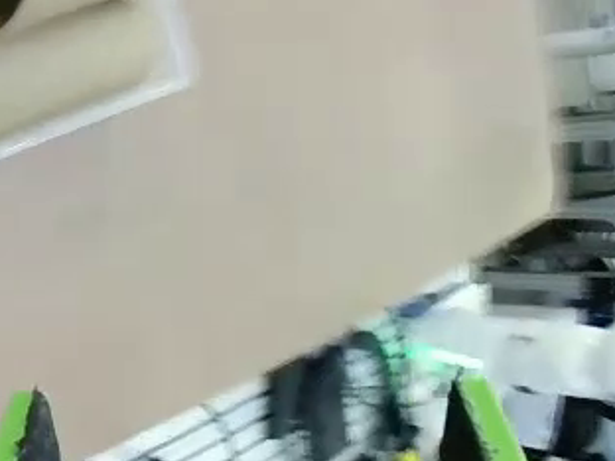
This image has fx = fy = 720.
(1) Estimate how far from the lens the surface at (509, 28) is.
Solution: It's about 101.4 cm away.
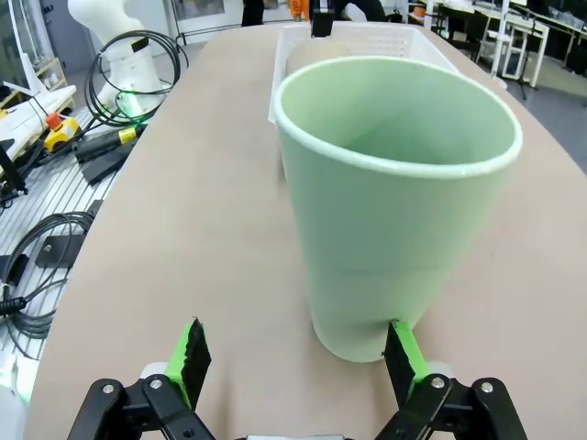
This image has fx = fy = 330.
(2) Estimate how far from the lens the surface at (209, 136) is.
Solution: It's about 39.1 cm away.
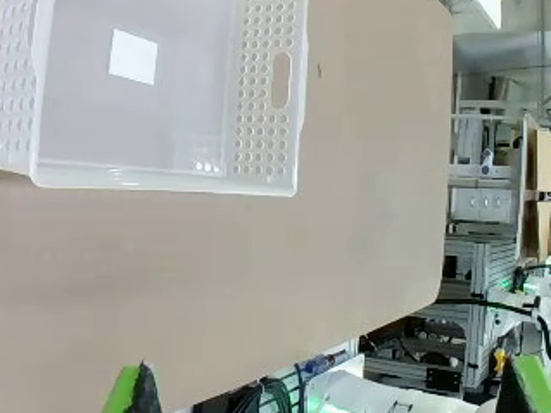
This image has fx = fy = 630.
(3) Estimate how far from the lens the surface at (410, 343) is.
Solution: It's about 266.8 cm away.
